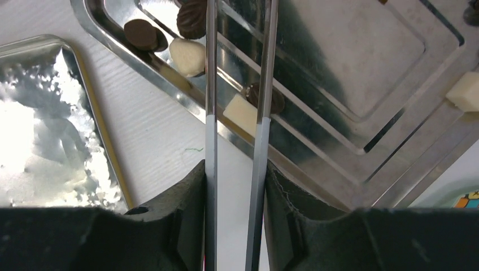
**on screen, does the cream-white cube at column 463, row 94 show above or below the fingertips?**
The cream-white cube at column 463, row 94 appears above the fingertips in the photo.

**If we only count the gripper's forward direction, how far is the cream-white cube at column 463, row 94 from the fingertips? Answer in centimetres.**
The cream-white cube at column 463, row 94: 7.6 centimetres.

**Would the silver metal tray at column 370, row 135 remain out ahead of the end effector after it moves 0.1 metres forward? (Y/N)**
N.

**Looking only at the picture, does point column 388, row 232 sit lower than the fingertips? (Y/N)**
Y.

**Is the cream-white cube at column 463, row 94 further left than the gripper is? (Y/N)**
N.

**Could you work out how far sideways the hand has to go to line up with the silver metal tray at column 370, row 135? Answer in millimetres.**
123 millimetres to the right or so.

